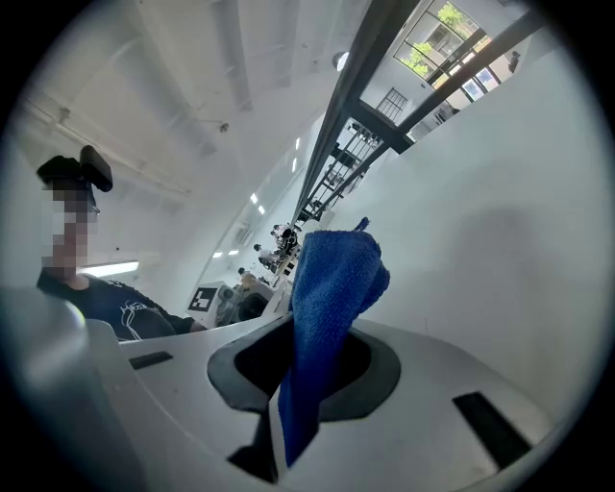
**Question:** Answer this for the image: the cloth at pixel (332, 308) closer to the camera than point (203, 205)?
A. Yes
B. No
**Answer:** A

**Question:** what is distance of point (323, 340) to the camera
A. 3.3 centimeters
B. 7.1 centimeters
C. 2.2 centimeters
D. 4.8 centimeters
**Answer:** B

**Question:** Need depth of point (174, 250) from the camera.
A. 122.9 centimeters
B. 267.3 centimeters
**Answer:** B

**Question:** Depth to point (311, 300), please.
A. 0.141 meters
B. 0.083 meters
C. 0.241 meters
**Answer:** B

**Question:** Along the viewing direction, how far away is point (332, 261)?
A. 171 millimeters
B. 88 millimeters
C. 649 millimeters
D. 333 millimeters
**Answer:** B

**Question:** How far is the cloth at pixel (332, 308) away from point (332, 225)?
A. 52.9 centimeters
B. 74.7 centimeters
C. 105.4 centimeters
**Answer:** A

